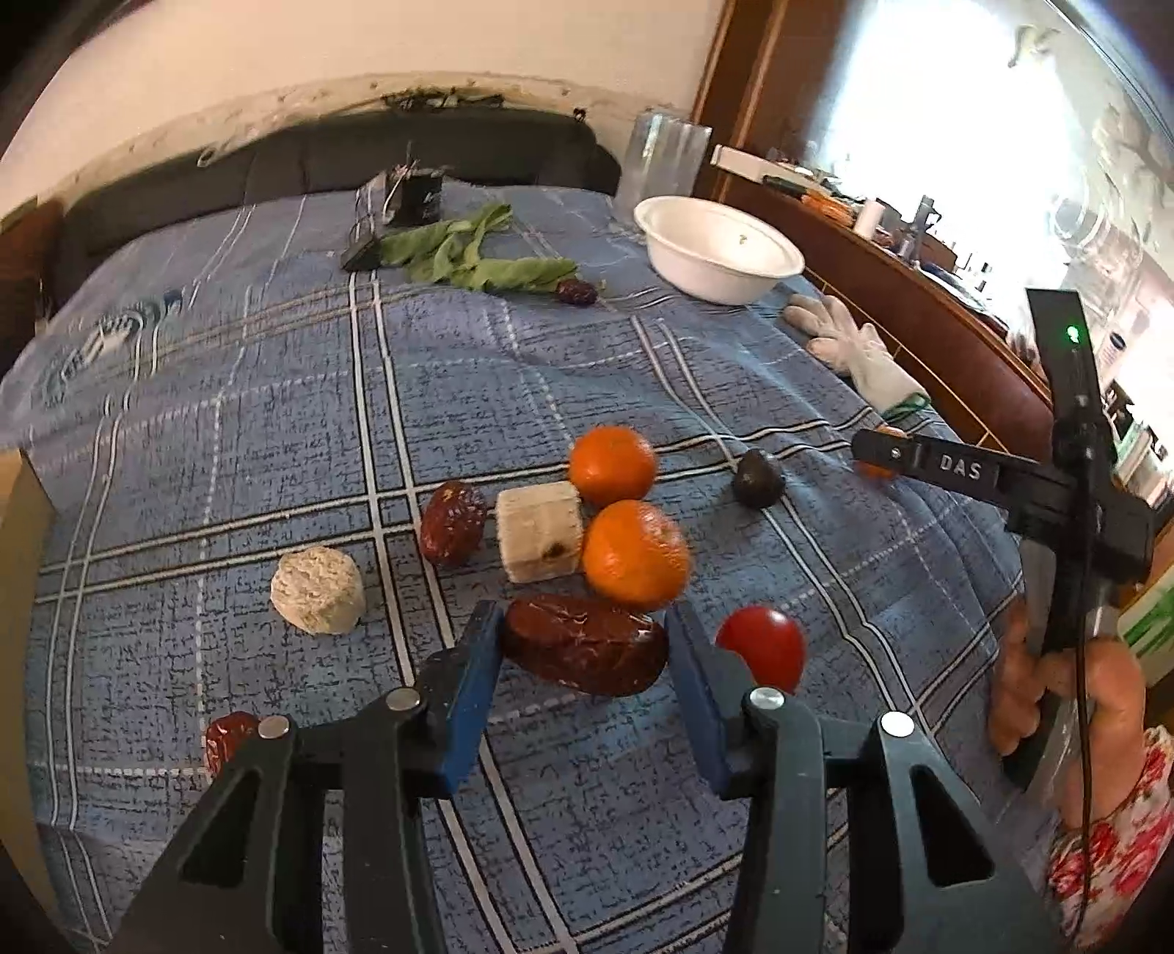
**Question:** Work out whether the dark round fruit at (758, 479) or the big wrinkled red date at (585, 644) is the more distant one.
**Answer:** dark round fruit

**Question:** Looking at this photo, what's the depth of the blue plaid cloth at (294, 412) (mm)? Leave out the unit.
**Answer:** 164

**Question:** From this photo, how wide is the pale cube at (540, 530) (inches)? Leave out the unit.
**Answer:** 1.0

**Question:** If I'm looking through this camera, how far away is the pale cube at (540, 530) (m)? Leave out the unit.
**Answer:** 0.128

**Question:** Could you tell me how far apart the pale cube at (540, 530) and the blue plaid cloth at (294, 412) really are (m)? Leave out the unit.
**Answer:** 0.127

